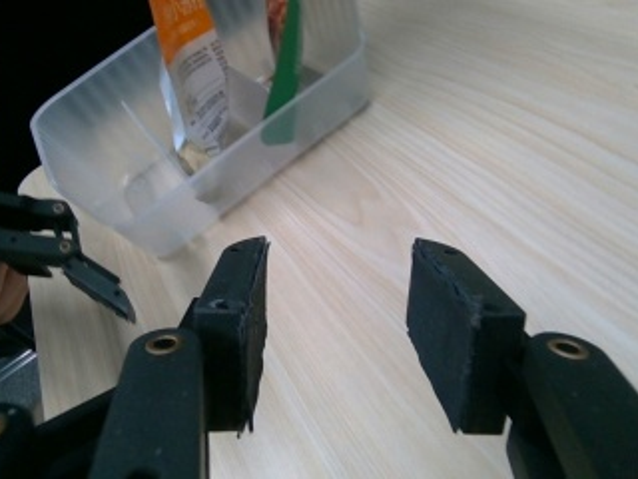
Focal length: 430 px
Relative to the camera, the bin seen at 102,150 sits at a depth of 366mm.
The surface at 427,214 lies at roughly 268mm from the camera.
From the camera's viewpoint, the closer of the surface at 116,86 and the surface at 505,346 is the surface at 505,346.
